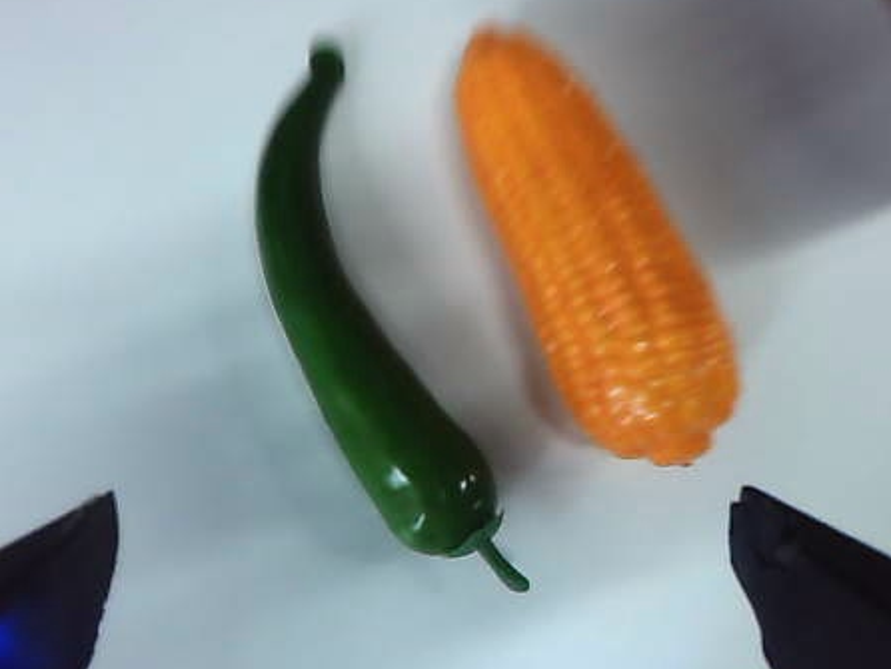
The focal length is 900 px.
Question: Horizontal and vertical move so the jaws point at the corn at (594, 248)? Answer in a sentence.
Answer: Jog 0.041 metres to the right and 0.015 metres up.

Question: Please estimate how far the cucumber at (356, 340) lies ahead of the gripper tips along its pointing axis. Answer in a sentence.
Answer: I'd say 0.108 metres.

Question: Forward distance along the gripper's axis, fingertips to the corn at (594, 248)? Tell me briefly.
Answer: Roughly 0.102 metres.

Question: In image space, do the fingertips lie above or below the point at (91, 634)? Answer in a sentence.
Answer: The fingertips appear above the point at (91, 634) in the picture.

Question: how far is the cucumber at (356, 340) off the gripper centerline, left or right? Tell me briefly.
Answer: Estimate: 0.019 metres to the left.

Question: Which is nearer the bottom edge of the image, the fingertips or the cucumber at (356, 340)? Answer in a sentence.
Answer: The fingertips are closer to the bottom edge than the cucumber at (356, 340).

